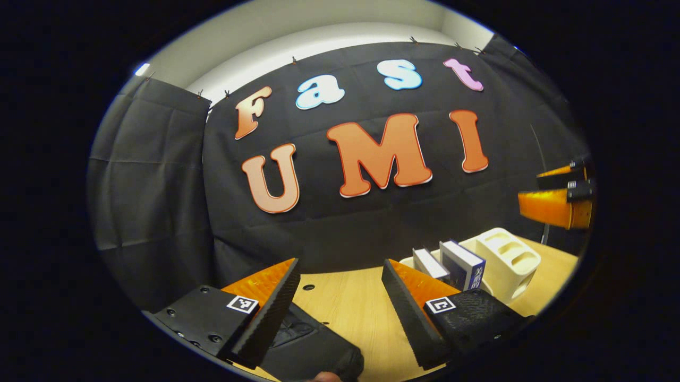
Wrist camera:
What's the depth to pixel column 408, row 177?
0.626 metres
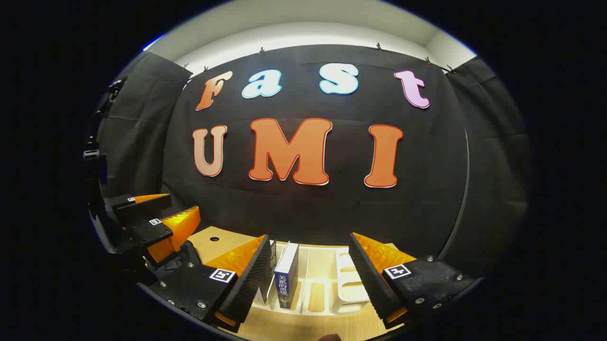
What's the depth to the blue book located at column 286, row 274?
0.228 metres
